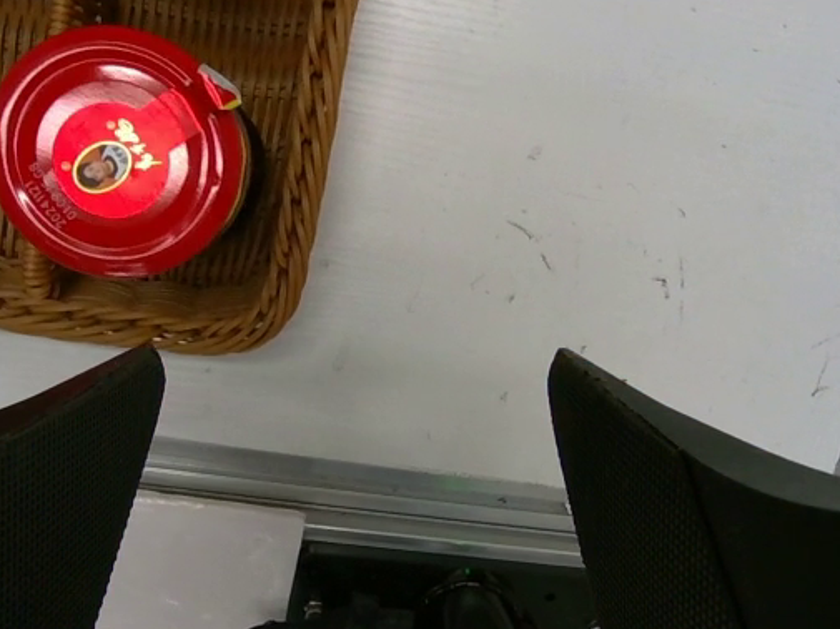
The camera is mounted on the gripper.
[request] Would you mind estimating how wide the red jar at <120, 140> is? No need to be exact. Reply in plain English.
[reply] Best guess: 7 centimeters.
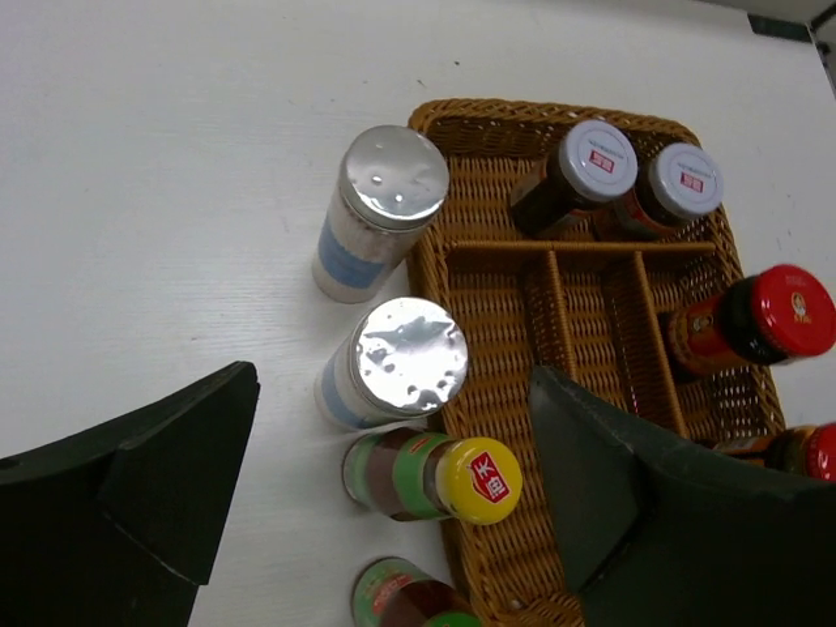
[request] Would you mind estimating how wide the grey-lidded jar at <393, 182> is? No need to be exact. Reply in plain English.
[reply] Best guess: 5 centimeters.
